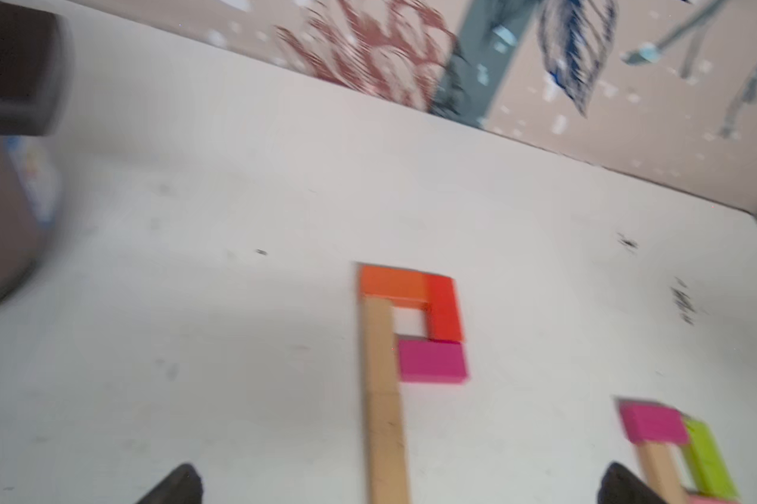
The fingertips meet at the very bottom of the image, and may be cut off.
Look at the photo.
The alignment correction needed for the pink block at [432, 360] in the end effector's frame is 2.9 cm right and 12.9 cm down.
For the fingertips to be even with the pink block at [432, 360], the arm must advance 19.0 cm.
